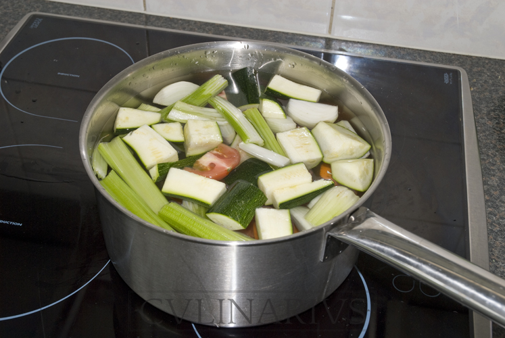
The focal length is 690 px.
How wide must the gripper open to fit around the green zucchini skin at (239, 203) in centimeters?
2.8 centimetres
Camera distance of the tomato piece at (216, 162) in centimeters?
49.0 centimetres
Calculate the distance from the tomato piece at (216, 162) to the green zucchini skin at (239, 203). (in centimeters)
4.7 centimetres
